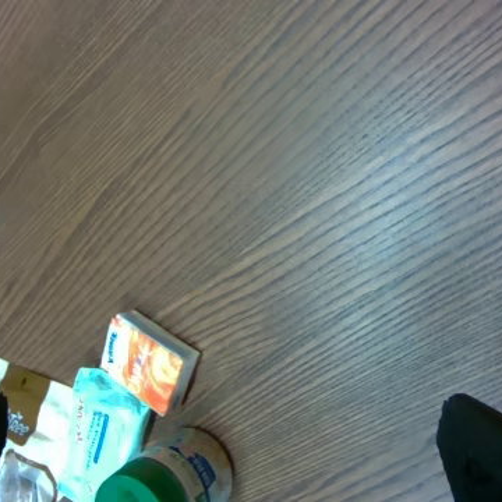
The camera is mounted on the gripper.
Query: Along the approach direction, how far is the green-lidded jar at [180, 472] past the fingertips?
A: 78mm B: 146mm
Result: B: 146mm
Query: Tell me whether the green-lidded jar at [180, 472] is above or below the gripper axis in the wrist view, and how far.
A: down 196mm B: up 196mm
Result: A: down 196mm
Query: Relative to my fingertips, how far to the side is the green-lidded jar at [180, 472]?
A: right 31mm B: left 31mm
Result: B: left 31mm
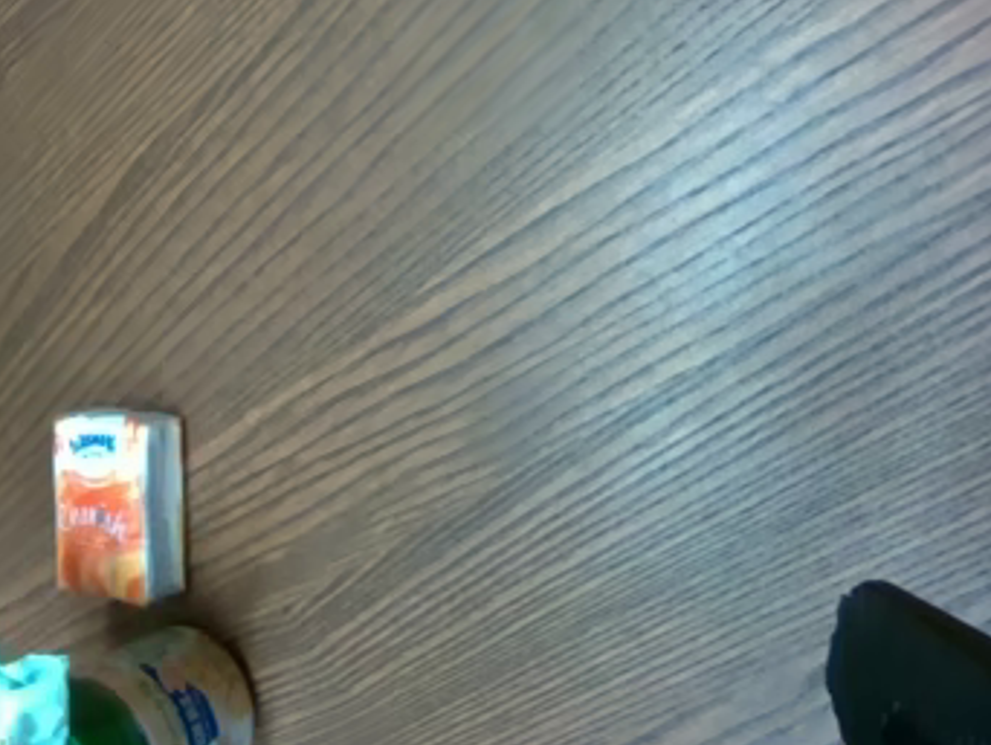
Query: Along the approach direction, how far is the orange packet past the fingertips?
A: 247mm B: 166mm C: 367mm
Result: A: 247mm
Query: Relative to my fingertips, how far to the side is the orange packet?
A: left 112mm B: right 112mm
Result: A: left 112mm
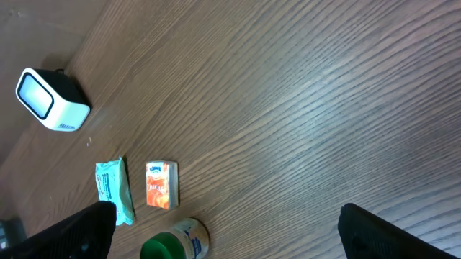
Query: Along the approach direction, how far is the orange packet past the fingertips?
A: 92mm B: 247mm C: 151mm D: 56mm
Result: B: 247mm
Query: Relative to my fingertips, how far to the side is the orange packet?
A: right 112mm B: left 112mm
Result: B: left 112mm
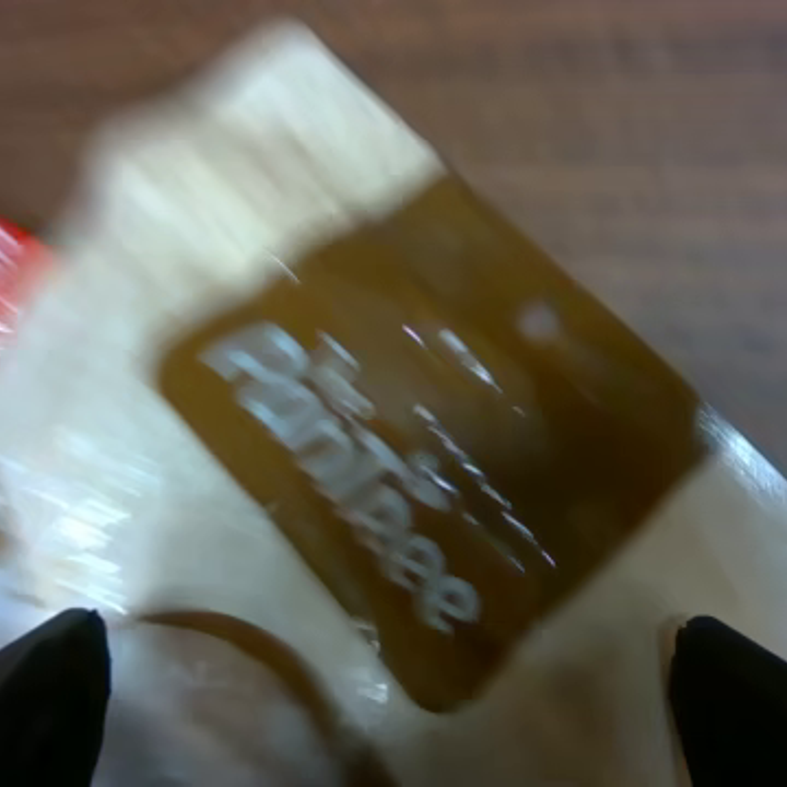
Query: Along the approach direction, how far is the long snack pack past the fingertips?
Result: 21mm.
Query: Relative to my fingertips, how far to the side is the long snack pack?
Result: Left 12mm.
